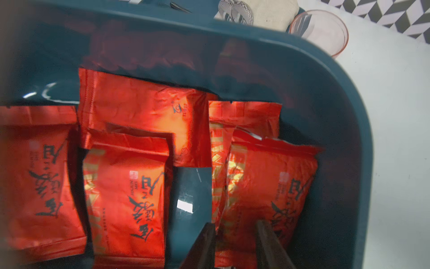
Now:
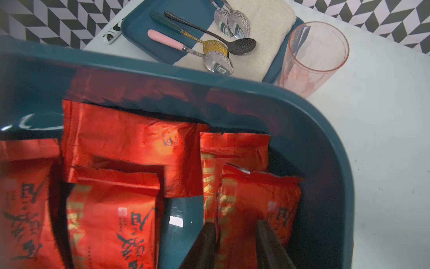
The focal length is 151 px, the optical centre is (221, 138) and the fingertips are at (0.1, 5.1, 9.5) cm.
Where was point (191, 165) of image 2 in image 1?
[199, 134]
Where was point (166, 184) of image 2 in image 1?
[175, 153]
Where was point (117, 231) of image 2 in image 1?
[129, 194]
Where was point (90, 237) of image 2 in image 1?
[104, 198]
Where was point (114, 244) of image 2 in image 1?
[126, 207]
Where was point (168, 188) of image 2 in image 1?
[177, 156]
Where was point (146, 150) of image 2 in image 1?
[156, 117]
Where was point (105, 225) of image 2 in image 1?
[118, 188]
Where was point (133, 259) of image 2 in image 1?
[143, 223]
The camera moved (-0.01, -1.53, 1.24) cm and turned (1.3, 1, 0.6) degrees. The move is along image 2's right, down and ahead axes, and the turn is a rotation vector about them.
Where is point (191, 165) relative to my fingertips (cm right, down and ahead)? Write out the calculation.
In image 1: (199, 134)
Lens distortion: small, but non-square pixels can throw off triangulation
Depth by eye ≈ 11.3 cm
Right of the camera = (x − centre x) × depth / focal length = (191 − 221) × 11.3 / 151 = -2.2 cm
Down from the camera = (y − centre y) × depth / focal length = (165 − 138) × 11.3 / 151 = 2.0 cm
Offset = (right, down, depth) − fingertips = (-2.2, 2.0, 11.3) − (0.1, 5.1, 9.5) = (-2.3, -3.1, 1.8) cm
Between the fingers? no
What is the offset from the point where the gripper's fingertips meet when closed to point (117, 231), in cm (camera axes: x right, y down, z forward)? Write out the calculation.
In image 1: (129, 194)
Lens distortion: small
Without the rotation = (129, 194) rotated by (-1.3, -1, -0.6) degrees = (125, 200)
Parallax in y = 200 − 231 = -31 px
Pixels from centre = 200 − 138 = 62 px
Depth = (focal length × move down − pixels from centre × move ahead) / parallax = (151 × (-1.53) − 62 × 1.24) / (-31) = (-231.03 − 76.88) / (-31) = -307.91 / (-31) = 9.9 cm
Right of the camera ≈ -6.9 cm
Down from the camera ≈ 5.7 cm
Offset = (right, down, depth) − fingertips = (-6.9, 5.7, 9.9) − (0.1, 5.1, 9.5) = (-7.0, 0.6, 0.4) cm
Between the fingers? no
